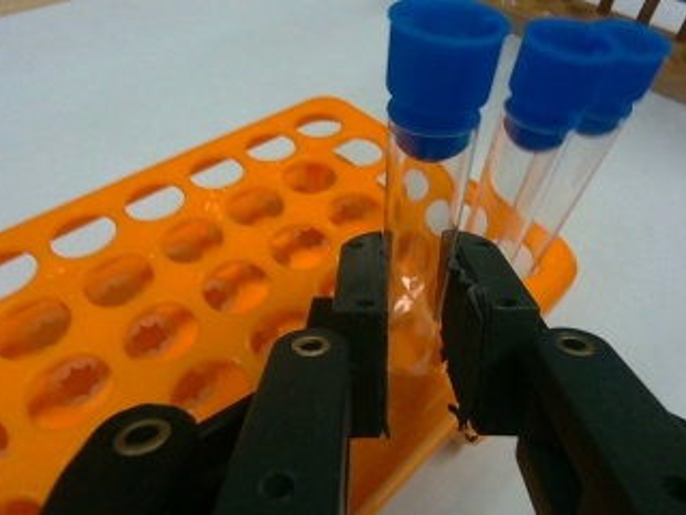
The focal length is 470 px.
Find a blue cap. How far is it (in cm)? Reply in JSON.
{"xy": [436, 101], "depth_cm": 6.0}
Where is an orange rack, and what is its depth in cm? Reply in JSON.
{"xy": [116, 305], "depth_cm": 12.3}
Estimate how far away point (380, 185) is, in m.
0.16
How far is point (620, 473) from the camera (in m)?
0.05
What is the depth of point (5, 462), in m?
0.10
